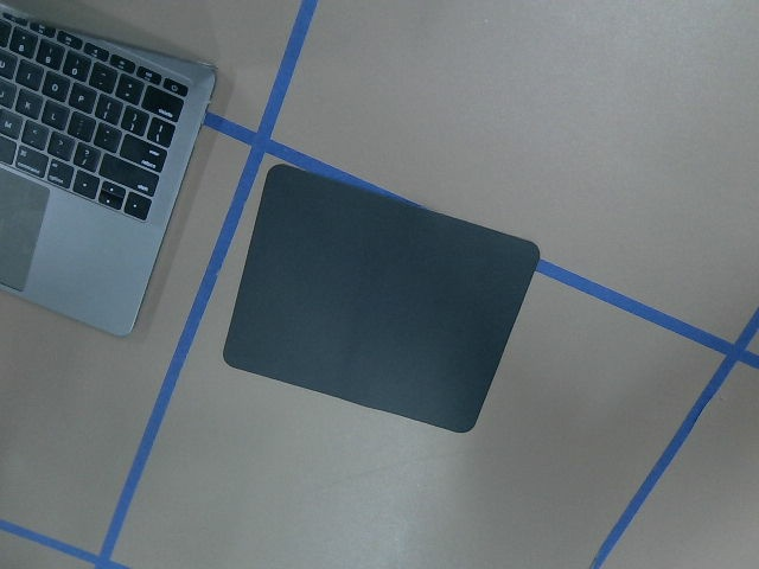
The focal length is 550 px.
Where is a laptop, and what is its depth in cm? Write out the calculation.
Position in the image: (101, 115)
Opposite edges: (27, 300), (108, 40)
Span in the image = √((108 - 27)² + (300 - 40)²) = 272 px
True span ≈ 20.3 cm
Depth = focal length · true span / span in the image = 550 · 20.3 / 272 = 41.0 cm
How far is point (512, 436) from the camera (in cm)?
44.7
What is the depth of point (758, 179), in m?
0.391
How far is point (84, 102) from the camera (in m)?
0.380
